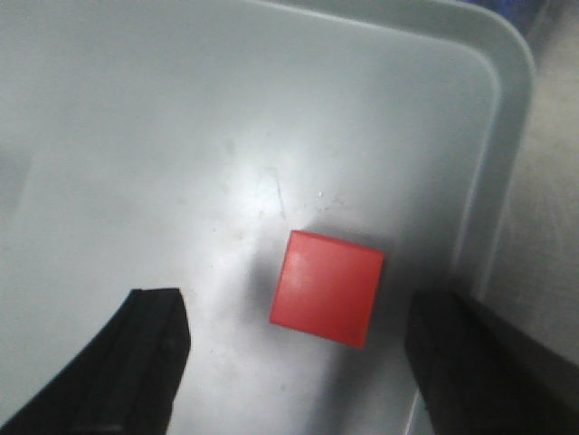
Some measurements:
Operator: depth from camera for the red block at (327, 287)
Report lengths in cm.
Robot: 16.4cm
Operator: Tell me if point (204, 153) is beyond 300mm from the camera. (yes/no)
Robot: no
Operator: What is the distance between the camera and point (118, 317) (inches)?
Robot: 4.2in
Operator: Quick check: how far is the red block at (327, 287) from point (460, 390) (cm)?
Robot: 6.9cm
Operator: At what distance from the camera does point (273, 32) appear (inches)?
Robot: 7.9in
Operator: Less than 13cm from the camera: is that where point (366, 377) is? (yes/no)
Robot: no
